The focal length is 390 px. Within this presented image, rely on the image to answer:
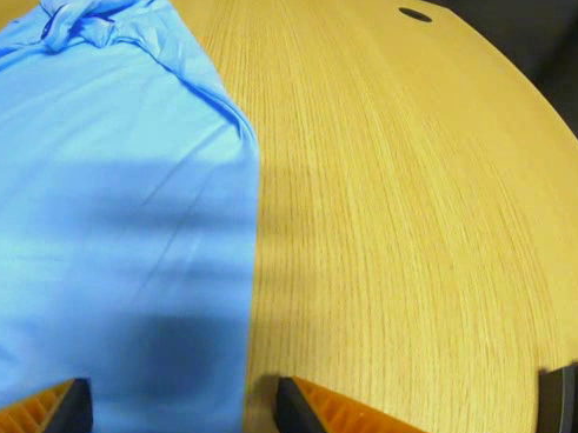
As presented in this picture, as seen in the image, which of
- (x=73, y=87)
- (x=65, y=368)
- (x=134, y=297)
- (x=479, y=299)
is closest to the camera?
(x=65, y=368)

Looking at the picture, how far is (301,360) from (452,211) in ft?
0.424

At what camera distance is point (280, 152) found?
20.6 cm

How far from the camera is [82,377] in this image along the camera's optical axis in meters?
0.113

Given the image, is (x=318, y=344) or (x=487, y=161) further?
(x=487, y=161)

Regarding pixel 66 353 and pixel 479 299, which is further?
pixel 479 299

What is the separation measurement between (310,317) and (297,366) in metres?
0.023

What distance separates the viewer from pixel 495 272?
0.604 ft

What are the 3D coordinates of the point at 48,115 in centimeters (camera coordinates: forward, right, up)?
(19.4, -14.5, 7.5)

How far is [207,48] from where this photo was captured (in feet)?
0.907

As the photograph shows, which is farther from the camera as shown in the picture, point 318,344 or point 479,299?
point 479,299

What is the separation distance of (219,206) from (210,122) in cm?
6.8

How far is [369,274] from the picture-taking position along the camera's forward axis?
167 millimetres

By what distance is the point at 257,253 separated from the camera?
0.531ft

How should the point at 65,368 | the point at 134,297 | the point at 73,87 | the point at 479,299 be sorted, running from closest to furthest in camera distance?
the point at 65,368
the point at 134,297
the point at 479,299
the point at 73,87

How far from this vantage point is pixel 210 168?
7.40 inches

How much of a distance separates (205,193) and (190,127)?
5.5 cm

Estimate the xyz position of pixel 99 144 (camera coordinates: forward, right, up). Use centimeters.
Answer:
(18.6, -10.2, 4.7)

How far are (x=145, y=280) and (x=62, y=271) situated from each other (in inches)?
1.45

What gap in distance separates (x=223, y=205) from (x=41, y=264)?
0.291ft

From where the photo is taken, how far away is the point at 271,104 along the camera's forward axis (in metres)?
0.235

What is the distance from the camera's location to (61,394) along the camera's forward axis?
0.099 metres

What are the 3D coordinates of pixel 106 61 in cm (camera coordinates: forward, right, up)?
(24.1, -13.0, 13.7)
